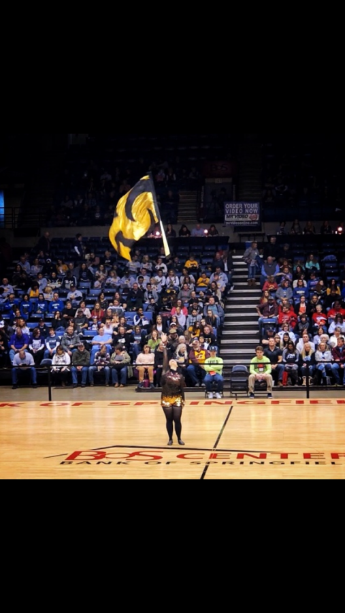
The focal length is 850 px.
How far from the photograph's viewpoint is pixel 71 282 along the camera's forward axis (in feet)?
83.8

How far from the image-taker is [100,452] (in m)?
13.1

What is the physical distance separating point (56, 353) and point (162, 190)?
37.9ft

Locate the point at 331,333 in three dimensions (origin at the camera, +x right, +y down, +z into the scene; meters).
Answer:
(3.96, 0.67, 21.28)

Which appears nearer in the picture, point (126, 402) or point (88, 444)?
point (88, 444)

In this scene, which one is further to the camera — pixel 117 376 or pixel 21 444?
pixel 117 376

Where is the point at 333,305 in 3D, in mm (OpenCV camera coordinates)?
(4219, -27, 22453)

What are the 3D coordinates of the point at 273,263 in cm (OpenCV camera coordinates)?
(300, -126, 2525)

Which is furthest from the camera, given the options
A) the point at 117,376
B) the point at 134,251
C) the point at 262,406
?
the point at 134,251

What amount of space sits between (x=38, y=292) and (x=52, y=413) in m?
7.96

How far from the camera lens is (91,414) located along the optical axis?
17.5 m

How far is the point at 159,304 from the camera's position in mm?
23750

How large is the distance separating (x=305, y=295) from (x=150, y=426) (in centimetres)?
906

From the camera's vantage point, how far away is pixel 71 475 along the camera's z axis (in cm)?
1155

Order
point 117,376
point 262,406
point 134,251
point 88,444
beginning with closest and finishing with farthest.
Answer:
1. point 88,444
2. point 262,406
3. point 117,376
4. point 134,251

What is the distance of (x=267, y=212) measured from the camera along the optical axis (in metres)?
29.2

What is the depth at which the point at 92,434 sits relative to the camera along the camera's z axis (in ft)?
48.8

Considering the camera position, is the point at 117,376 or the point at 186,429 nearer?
the point at 186,429

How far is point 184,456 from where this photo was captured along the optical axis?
12.8 metres

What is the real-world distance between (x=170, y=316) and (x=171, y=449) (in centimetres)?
955

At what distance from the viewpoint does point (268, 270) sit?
25.3m

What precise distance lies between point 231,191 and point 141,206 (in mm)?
9807

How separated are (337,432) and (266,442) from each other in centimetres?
154
